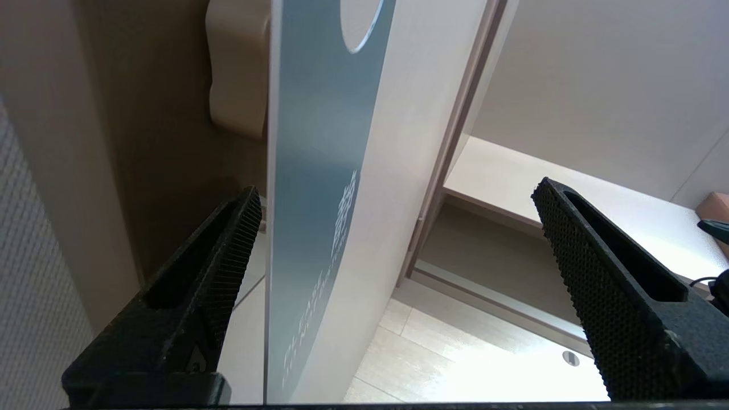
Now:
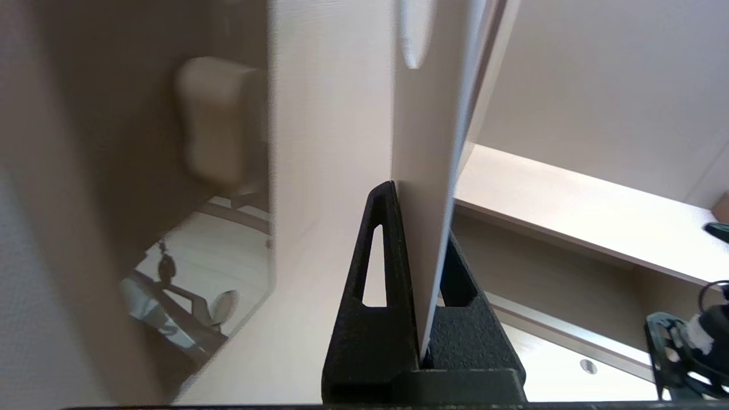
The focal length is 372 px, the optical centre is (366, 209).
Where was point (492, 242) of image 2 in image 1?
[483, 234]
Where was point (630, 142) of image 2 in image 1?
[622, 140]
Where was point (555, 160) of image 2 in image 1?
[548, 156]
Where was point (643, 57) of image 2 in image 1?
[641, 57]
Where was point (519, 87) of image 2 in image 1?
[517, 81]
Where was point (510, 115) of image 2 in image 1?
[507, 109]
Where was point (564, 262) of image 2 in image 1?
[551, 257]
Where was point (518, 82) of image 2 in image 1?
[516, 76]
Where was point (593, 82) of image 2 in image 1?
[590, 80]
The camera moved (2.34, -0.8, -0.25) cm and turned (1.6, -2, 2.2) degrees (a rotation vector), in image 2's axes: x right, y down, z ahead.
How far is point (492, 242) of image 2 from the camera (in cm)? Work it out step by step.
Same point in image 1: (483, 234)
Lens distortion: small
Corrected for the turn = (483, 234) rotated by (-1.6, 2, -2.2) degrees = (499, 240)
Parallax in x = 499 - 492 = 7 px, too small to triangulate
Estimated depth ≈ 144.4 cm
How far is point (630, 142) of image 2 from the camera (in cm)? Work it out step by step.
Same point in image 1: (622, 140)
Lens distortion: small
Corrected for the turn = (622, 140) rotated by (-1.6, 2, -2.2) degrees = (637, 139)
Parallax in x = 637 - 630 = 7 px, too small to triangulate
Estimated depth ≈ 122.5 cm
